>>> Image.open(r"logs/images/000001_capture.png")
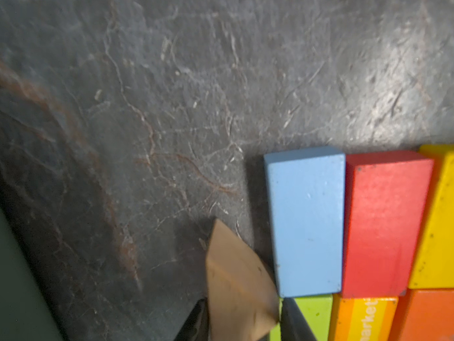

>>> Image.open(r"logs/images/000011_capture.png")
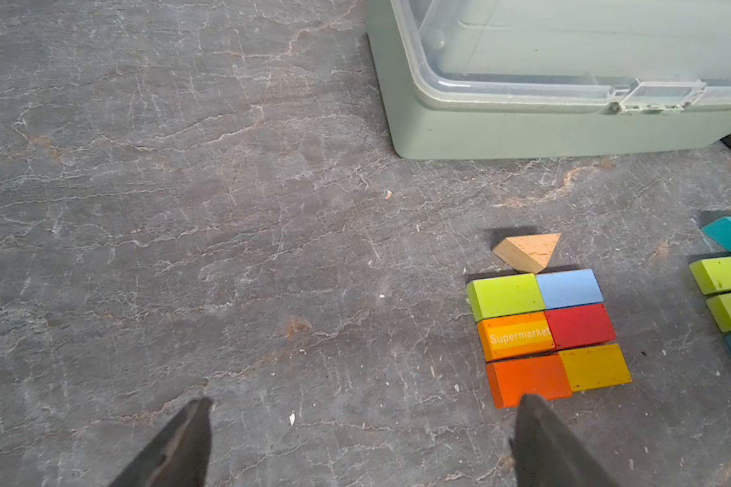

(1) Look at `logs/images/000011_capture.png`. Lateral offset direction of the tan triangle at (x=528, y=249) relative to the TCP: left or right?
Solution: right
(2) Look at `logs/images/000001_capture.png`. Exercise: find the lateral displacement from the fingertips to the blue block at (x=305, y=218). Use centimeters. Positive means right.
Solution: +2.4
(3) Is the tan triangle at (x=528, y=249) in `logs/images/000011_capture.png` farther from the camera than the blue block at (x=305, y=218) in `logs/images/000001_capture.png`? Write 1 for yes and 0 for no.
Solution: 1
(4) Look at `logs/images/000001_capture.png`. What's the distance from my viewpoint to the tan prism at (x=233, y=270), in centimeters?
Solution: 9.2
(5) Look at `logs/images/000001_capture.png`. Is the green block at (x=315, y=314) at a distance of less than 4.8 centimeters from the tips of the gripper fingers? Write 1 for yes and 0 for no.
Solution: 1
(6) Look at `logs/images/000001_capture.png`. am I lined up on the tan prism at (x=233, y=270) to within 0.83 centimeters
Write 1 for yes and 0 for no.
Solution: 0
